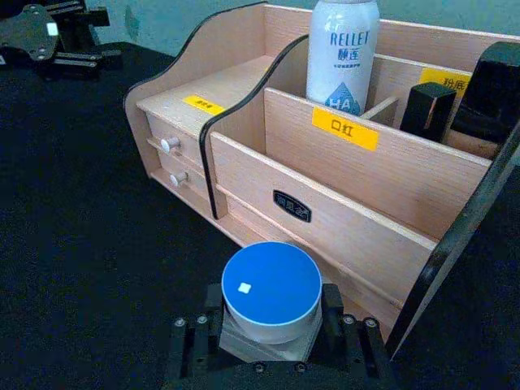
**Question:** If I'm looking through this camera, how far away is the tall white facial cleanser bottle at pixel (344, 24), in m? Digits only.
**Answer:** 0.189

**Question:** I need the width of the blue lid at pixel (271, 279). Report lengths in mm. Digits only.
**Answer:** 47

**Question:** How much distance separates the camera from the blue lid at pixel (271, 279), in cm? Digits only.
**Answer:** 15.2

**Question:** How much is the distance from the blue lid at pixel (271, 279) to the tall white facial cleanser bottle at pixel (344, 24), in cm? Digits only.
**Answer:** 15.4

